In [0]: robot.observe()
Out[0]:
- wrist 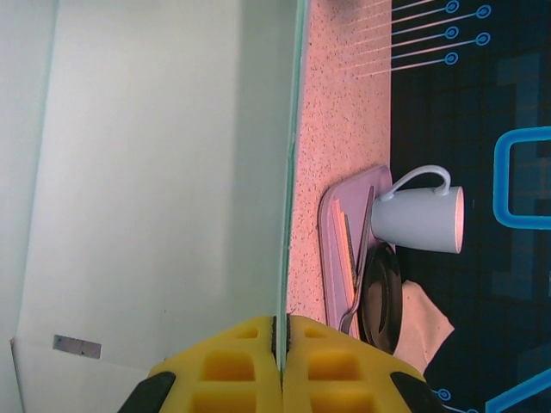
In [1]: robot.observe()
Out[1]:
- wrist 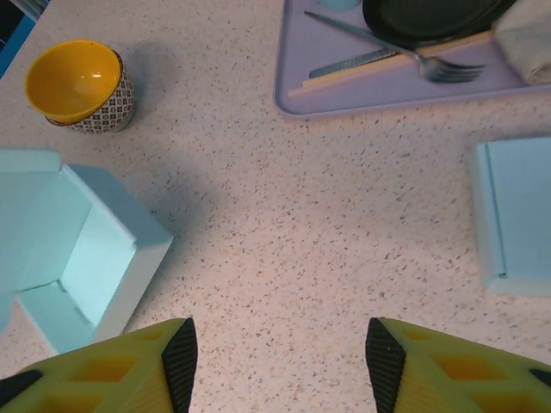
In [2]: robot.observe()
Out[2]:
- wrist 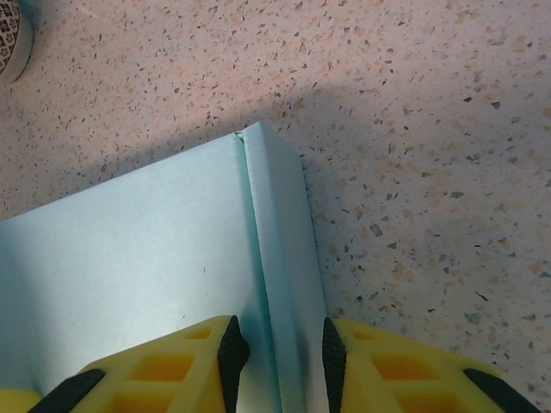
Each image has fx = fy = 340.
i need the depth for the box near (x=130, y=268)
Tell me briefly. 11.5 cm.
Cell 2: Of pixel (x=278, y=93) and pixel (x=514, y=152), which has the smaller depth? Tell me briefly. Pixel (x=514, y=152) is closer.
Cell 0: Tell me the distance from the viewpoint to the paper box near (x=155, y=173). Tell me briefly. Estimated at 14.7 cm.
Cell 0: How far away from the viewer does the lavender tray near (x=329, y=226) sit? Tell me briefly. 33.9 cm, roughly.
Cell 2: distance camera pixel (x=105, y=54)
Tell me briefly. It's 20.1 cm away.
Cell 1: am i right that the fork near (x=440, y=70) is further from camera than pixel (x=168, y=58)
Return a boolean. false
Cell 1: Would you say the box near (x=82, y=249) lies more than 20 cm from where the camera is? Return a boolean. true
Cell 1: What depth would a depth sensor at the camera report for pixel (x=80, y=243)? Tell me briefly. 34.4 cm, roughly.
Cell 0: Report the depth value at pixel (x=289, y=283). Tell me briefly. 28.7 cm, roughly.
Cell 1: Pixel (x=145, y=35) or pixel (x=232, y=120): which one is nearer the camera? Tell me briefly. Closer: pixel (x=232, y=120)
